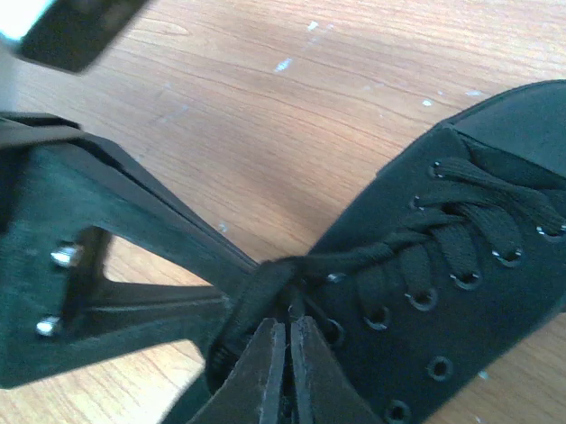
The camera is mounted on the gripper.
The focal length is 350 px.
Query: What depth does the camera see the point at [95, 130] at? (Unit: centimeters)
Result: 27.3 centimeters
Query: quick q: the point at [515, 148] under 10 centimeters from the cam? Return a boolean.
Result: false
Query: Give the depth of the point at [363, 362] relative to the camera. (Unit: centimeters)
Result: 13.0 centimeters
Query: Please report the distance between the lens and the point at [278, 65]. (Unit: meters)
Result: 0.246 meters
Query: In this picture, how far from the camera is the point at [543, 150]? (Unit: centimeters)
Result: 13.2 centimeters
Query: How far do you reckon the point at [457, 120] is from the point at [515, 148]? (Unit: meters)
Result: 0.028 meters
